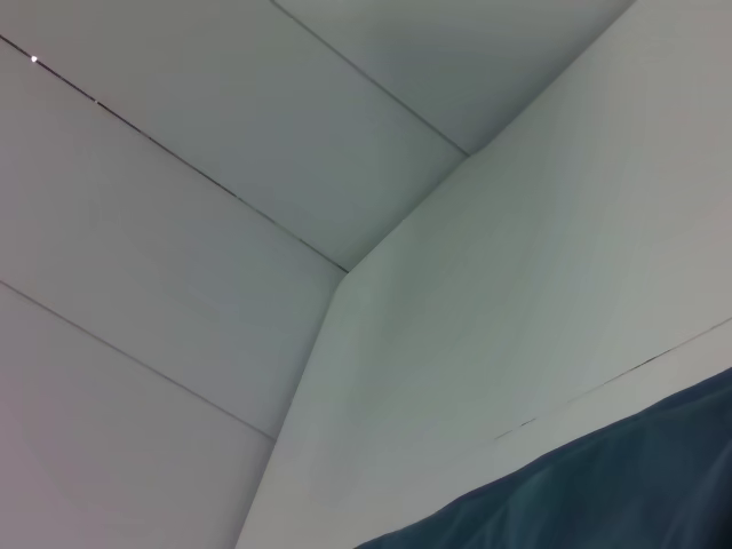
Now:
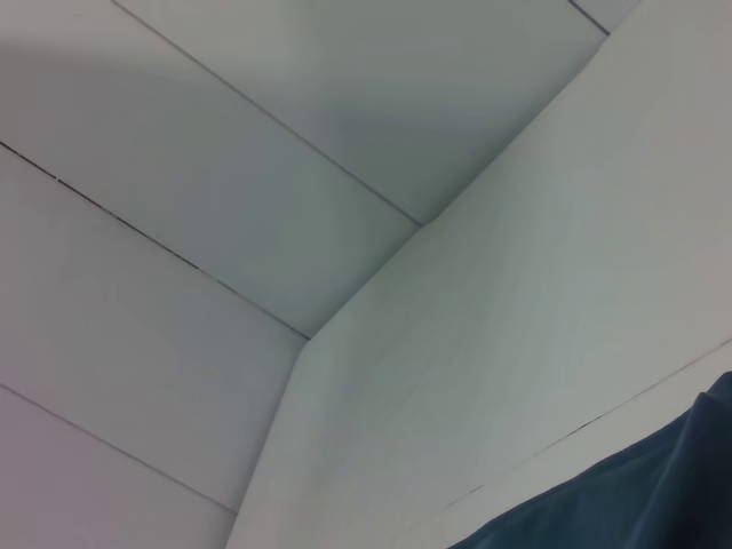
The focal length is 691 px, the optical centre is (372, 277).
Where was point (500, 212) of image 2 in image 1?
[556, 139]
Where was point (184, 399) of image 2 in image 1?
[224, 327]
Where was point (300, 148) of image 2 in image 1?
[344, 70]
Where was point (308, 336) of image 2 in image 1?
[346, 269]
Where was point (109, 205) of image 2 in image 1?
[148, 129]
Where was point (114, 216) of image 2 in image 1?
[154, 141]
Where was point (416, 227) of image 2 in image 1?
[463, 156]
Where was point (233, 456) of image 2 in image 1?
[272, 384]
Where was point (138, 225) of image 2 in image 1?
[178, 151]
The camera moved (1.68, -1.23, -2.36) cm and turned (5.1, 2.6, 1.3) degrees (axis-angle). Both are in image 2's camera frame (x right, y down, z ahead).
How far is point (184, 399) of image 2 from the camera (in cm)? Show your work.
Match in image 1: (224, 327)
Lens distortion: small
Without the rotation = (224, 327) rotated by (-5.1, -2.6, -1.3) degrees = (191, 394)
Parallax in x = 191 - 184 = 7 px, too small to triangulate
Estimated depth: about 112.3 cm
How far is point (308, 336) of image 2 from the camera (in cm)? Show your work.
Match in image 1: (346, 269)
Lens distortion: small
Without the rotation = (346, 269) rotated by (-5.1, -2.6, -1.3) degrees = (315, 332)
Parallax in x = 315 - 308 = 7 px, too small to triangulate
Estimated depth: about 132.2 cm
